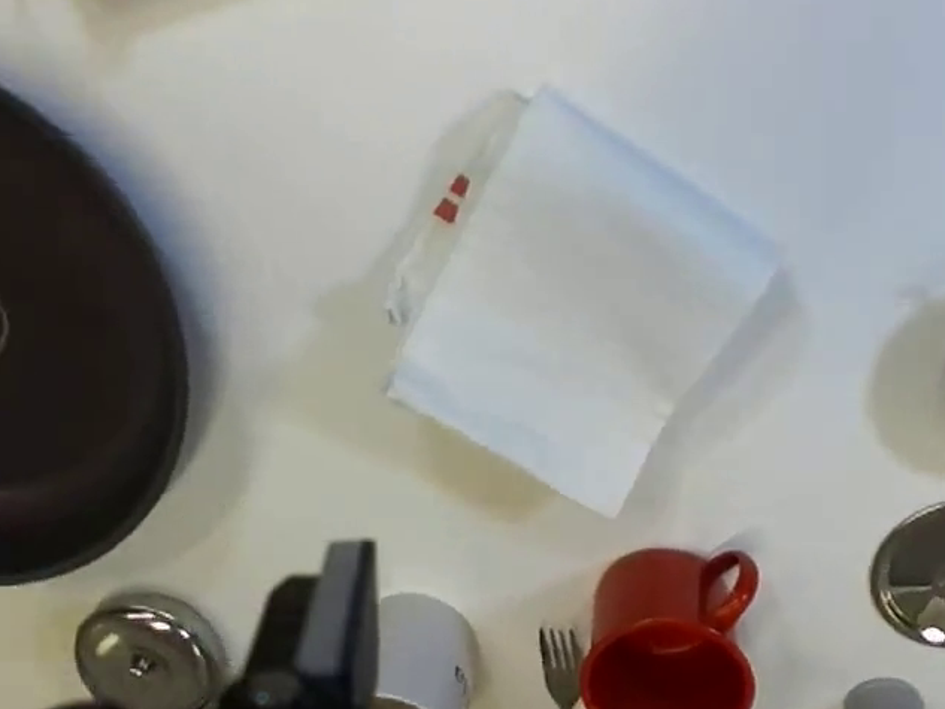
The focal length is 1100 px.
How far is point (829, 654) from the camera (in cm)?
65.9
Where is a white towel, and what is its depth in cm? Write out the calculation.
Position in the image: (606, 273)
Edges: (481, 445), (663, 167)
Size in pixels = sqrt((663 - 481)**2 + (445 - 167)**2) = 332 px
Real size ~ 16.7 cm
Distance from the camera = focal length * real size / size in pixels = 1100 * 16.7 / 332 = 55.3 cm
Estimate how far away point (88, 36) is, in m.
0.557
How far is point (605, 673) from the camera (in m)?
0.627
